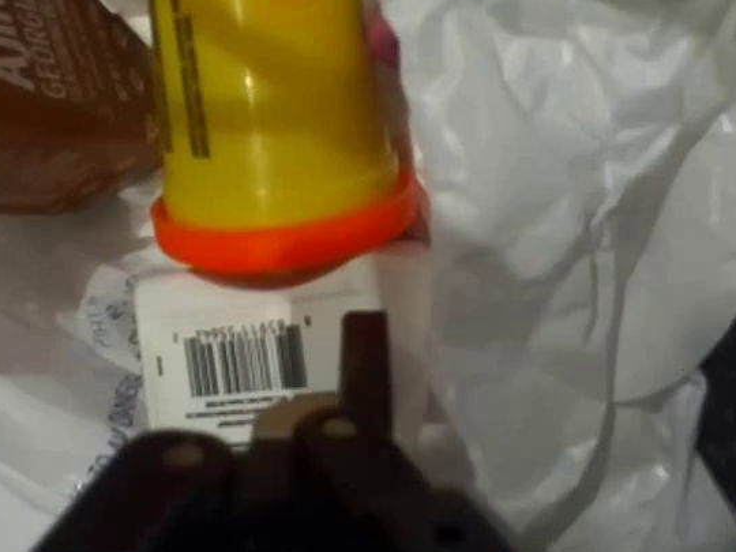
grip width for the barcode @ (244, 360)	0.5 inches
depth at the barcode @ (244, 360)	7.4 inches
